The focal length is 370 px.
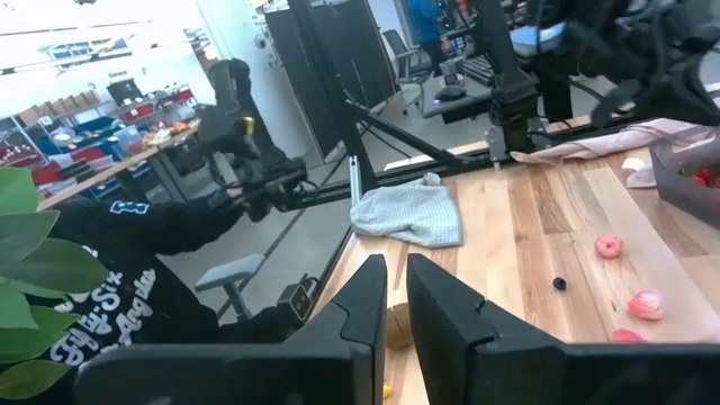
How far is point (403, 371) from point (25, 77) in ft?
16.05

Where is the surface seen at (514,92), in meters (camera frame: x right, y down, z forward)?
(0.305, -0.224, 0.725)

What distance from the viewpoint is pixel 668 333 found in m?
0.36

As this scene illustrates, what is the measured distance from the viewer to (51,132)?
3.50 meters

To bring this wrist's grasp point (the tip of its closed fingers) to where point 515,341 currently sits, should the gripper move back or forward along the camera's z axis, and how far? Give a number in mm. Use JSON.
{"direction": "back", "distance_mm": 51}

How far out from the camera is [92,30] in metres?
3.95

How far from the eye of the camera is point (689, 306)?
0.38 m

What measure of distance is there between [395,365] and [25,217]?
40.0 cm

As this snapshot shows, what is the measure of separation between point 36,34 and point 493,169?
4902 millimetres

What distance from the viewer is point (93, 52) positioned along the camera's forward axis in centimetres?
396.7

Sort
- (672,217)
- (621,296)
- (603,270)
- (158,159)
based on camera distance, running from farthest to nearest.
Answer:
(158,159), (672,217), (603,270), (621,296)

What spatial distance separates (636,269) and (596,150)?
321 mm

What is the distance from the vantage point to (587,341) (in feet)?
1.25

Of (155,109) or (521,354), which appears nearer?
(521,354)

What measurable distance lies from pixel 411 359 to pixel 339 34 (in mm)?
4757

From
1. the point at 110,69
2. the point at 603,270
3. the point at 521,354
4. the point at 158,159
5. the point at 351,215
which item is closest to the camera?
the point at 521,354

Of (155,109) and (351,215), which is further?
(155,109)

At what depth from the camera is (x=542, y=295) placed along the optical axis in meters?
0.46

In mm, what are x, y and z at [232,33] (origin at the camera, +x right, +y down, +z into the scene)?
(-1402, -1870, 3950)

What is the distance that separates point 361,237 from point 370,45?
181.95 inches

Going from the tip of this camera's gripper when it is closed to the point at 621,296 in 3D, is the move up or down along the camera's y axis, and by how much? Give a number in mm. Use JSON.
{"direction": "down", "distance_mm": 85}

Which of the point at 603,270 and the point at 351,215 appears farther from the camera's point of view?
the point at 351,215

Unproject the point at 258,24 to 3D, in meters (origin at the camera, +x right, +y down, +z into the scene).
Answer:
(-1.153, -2.023, 4.062)

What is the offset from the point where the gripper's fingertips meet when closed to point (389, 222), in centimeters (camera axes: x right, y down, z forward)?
(4.6, 1.5, 62.4)

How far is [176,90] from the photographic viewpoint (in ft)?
14.29

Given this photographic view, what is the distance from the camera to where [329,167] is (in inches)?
160.47

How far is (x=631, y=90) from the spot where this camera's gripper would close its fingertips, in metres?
0.43
